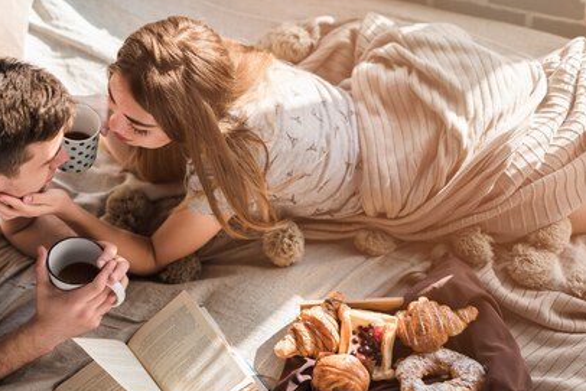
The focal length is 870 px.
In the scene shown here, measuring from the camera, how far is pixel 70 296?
1.56 m

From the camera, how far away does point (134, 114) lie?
1592 mm

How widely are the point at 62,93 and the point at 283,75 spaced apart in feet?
1.63

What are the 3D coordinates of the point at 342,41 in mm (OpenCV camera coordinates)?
(118, -367, 2079)

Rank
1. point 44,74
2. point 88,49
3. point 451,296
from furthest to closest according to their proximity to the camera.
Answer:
point 88,49 → point 451,296 → point 44,74

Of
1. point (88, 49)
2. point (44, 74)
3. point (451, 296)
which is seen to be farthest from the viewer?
point (88, 49)

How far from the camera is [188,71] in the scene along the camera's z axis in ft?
5.13

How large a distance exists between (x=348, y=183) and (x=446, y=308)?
34 cm

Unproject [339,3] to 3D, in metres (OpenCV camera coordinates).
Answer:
(0.13, -0.52, 2.36)

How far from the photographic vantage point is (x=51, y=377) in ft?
5.52

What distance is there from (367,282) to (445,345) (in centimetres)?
22

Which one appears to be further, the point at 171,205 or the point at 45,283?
the point at 171,205

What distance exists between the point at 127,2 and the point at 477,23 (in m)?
0.94

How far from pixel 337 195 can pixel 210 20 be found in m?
0.73

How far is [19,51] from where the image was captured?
2051 millimetres

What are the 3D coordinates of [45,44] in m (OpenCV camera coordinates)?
(-0.64, -0.39, 2.22)

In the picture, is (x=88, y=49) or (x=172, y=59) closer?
(x=172, y=59)

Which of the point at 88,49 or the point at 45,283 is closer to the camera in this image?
the point at 45,283

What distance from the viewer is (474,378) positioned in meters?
1.61

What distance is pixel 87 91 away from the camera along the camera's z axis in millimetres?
2124

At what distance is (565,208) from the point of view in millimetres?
1830

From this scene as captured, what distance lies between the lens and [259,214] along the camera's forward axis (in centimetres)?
178

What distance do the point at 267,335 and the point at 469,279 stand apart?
421 millimetres
